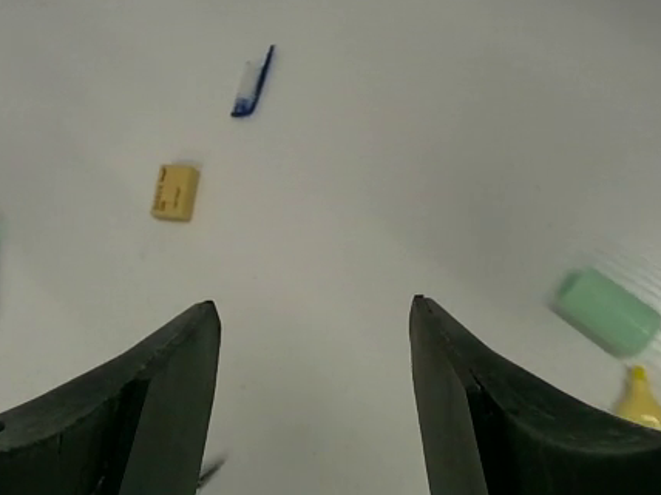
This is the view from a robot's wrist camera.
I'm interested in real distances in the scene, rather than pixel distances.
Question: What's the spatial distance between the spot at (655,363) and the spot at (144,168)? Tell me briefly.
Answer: The distance is about 30.5 centimetres.

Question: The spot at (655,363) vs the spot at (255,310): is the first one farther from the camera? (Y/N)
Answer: N.

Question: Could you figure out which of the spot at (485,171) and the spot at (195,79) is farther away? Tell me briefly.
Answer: That's the spot at (195,79).

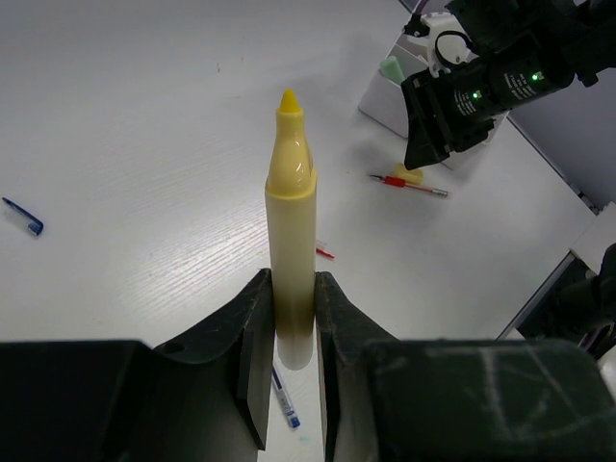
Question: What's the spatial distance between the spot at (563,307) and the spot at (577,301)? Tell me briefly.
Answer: The distance is about 2.2 centimetres.

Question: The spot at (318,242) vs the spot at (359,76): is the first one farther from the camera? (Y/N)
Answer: N.

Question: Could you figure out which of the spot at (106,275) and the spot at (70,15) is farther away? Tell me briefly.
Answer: That's the spot at (70,15).

